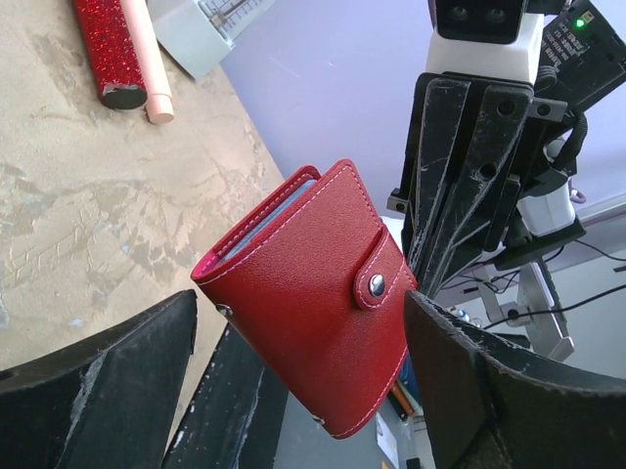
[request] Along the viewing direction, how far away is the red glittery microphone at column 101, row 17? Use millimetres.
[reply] 337 millimetres.
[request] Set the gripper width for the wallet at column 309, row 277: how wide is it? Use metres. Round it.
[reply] 0.10 metres.
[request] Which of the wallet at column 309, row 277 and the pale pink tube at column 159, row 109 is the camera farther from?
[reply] The pale pink tube.
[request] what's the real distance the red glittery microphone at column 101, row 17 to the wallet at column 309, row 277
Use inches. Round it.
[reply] 14 inches.
